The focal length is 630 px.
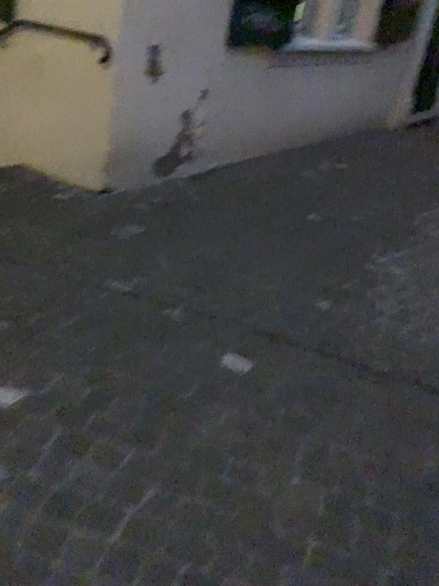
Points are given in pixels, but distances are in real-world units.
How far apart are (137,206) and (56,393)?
1.85 meters

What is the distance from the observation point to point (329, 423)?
2.25 metres

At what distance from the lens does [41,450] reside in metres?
1.84

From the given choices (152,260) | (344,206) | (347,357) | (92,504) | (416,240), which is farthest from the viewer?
(344,206)

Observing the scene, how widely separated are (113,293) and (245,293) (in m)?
0.64

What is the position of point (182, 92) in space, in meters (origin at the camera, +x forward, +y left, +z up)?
(4.02, 0.24, 1.29)

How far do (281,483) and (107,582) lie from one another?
24.4 inches

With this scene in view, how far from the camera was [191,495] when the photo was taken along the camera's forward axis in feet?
5.97

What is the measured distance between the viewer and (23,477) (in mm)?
1746

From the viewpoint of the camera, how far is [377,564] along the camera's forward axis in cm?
174

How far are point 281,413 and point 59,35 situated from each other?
8.20 ft

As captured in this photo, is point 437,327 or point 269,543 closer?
point 269,543

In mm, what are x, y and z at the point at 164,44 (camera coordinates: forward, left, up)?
(3703, 328, 1484)

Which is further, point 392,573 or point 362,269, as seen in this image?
point 362,269

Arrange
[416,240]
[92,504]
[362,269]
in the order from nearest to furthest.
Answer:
[92,504], [362,269], [416,240]

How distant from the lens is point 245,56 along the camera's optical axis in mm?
4502

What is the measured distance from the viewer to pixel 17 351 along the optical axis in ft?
7.37

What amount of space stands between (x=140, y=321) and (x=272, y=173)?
2.65 m

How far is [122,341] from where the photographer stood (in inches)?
95.4

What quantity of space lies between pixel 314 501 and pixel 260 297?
1.27 m

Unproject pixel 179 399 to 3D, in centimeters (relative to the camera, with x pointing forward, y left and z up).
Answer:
(219, 14, -36)

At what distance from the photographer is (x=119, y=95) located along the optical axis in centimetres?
354

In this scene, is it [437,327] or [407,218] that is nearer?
[437,327]
